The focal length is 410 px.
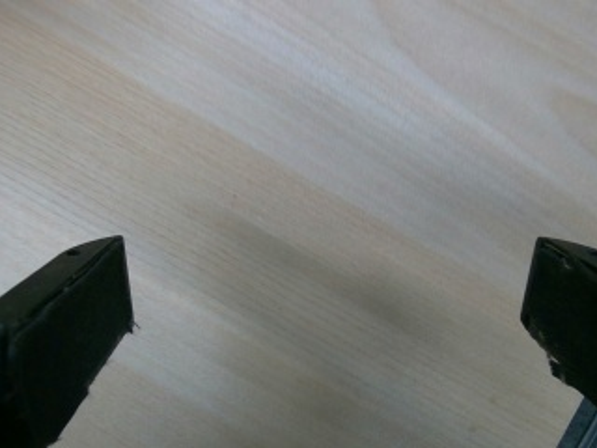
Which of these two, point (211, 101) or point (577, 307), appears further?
point (211, 101)

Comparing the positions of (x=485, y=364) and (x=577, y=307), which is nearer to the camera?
(x=577, y=307)

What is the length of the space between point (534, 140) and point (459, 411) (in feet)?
0.309

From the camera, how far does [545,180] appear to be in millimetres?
136

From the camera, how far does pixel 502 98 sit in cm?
13.5

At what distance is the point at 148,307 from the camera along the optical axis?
132 millimetres

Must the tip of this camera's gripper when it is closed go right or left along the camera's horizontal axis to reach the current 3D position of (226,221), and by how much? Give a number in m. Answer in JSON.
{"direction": "left", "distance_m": 0.030}

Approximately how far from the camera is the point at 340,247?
0.134 metres

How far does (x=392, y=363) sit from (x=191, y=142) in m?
0.099

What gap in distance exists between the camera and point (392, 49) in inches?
5.27

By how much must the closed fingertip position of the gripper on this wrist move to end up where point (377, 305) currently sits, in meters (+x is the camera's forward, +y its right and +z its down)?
(0.023, 0.020, 0.021)

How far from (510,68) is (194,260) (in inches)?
4.82

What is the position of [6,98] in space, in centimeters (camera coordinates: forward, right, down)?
(12.9, -9.5, -4.1)

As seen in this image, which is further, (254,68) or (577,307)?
(254,68)

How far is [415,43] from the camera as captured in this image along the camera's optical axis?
13.4 centimetres

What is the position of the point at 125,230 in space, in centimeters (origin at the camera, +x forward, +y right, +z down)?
(13.1, -5.6, 0.2)

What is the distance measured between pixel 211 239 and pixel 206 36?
0.066 meters

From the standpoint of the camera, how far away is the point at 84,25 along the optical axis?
5.09 inches

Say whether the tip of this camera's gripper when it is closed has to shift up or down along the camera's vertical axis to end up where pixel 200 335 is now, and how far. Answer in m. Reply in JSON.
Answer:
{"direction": "down", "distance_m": 0.030}

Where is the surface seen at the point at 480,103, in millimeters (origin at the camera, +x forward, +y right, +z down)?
(135, 60, -40)

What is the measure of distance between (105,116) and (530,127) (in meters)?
0.140

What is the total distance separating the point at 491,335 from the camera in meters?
0.137

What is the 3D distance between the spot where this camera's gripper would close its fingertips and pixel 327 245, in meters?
0.022

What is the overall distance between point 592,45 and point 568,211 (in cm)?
5.6

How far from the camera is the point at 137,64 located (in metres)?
0.130
